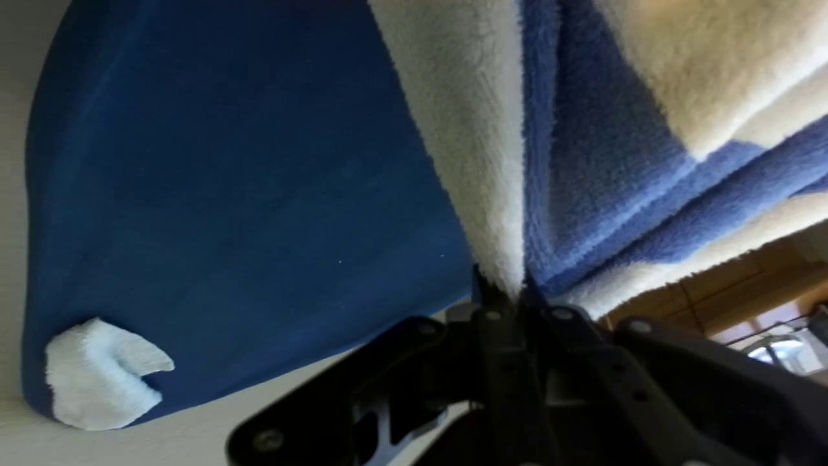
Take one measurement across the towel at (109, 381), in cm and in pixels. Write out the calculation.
Real size ≈ 12.6 cm
Edges: (46, 356), (158, 402)
Apparent size = √((158 - 46)² + (402 - 356)²) = 121 px
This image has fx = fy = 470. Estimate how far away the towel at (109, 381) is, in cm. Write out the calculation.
Distance from the camera = focal length × real size / apparent size = 470 × 12.6 / 121 = 48.9 cm
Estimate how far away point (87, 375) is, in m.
0.48
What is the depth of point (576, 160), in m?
0.14
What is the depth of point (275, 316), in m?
0.46
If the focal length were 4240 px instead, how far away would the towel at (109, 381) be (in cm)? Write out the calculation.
Distance from the camera = focal length × real size / apparent size = 4240 × 12.6 / 121 = 441.5 cm
